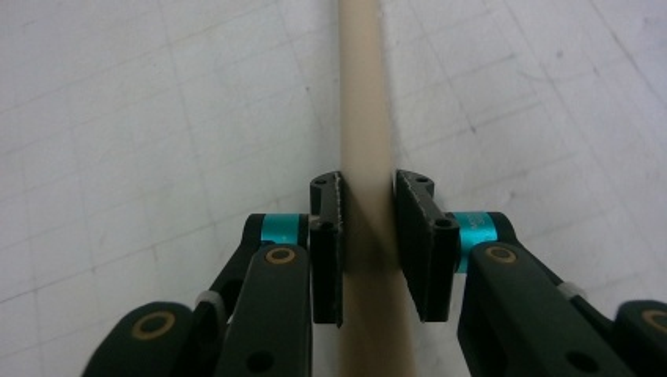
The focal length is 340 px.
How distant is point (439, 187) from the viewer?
0.369ft

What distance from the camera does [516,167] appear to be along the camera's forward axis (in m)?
0.110

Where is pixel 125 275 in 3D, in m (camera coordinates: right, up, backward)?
(-0.074, -0.031, -0.121)

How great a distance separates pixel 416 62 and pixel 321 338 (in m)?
0.100

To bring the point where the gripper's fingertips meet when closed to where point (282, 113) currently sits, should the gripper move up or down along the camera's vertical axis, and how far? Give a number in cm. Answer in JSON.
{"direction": "up", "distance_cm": 3.4}

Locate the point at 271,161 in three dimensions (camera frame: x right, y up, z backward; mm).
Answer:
(-22, 10, -123)

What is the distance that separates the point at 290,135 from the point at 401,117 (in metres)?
0.040

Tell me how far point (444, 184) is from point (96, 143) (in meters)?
0.133

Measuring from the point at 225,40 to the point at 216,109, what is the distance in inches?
1.19

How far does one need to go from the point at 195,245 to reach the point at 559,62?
141 mm

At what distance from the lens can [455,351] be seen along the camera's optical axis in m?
0.101

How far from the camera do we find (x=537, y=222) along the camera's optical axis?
10.6cm

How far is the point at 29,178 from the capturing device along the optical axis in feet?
0.446

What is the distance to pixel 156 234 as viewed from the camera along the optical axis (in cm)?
12.3

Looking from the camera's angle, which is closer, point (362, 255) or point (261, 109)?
point (362, 255)

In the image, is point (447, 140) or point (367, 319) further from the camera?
point (447, 140)

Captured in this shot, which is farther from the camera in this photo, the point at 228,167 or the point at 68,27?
the point at 68,27

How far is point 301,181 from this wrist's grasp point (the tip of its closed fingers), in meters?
0.023

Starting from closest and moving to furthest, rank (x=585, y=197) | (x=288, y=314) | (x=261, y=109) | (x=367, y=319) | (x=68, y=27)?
1. (x=288, y=314)
2. (x=367, y=319)
3. (x=585, y=197)
4. (x=261, y=109)
5. (x=68, y=27)

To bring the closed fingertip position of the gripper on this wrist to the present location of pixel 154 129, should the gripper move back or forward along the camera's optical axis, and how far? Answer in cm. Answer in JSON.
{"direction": "forward", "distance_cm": 2.0}

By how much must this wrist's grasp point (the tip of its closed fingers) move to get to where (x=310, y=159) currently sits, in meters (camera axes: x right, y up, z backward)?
(-0.017, 0.017, -0.009)

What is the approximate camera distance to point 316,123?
0.124m

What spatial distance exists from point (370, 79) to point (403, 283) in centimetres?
6.5

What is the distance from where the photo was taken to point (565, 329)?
45mm

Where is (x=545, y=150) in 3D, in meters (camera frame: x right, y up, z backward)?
(0.069, 0.012, -0.110)

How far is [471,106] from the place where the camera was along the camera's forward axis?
11.7cm

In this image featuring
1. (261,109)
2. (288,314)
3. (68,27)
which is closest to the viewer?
(288,314)
